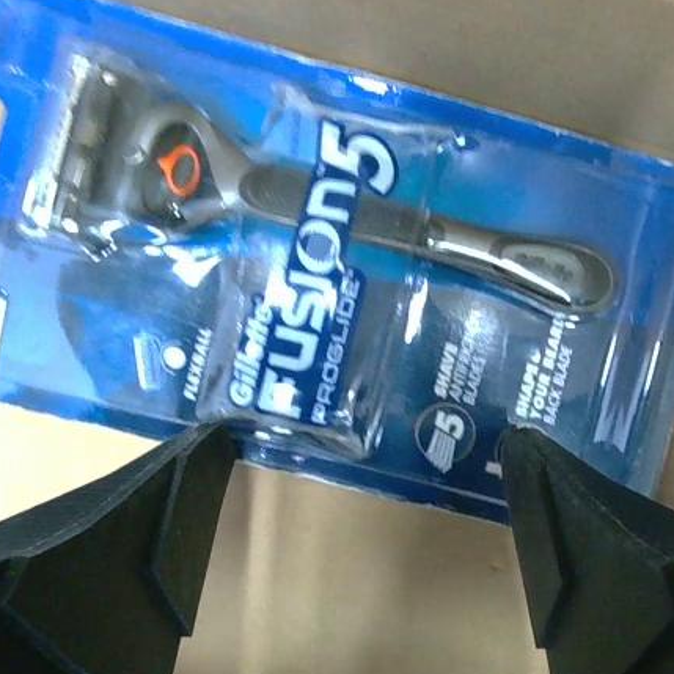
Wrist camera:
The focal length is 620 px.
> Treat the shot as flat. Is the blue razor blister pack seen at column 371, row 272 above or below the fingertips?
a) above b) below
a)
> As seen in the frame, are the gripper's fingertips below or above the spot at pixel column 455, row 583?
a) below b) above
b)
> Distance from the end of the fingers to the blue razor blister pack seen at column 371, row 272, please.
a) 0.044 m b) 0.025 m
a)
